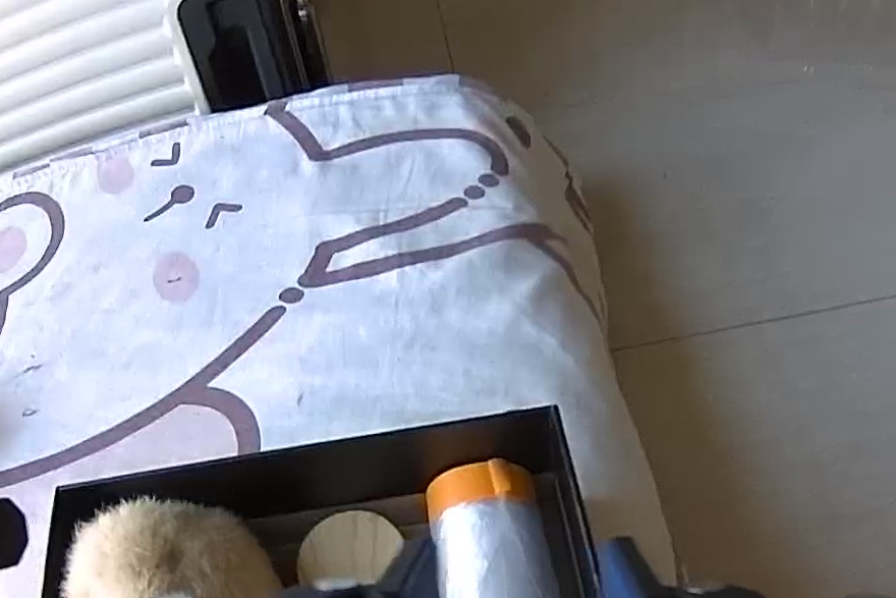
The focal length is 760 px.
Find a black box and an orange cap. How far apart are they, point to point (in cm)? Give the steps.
Black box: at (308, 460), depth ~ 26.5 cm
Orange cap: at (480, 485), depth ~ 27.4 cm
Difference in the image plane ~ 6.3 cm
Depth difference = 27.4 - 26.5 = 0.9 cm
Straight-line distance = sqrt(difference in the image plane**2 + depth difference**2) = sqrt(6.3**2 + 0.9**2) = 6.4 cm
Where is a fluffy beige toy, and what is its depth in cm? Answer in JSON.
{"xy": [155, 557], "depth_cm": 22.7}
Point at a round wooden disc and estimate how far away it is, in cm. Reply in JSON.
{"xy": [348, 547], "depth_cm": 27.9}
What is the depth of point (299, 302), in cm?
39.2
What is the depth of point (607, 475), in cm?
33.4
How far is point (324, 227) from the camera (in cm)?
42.5
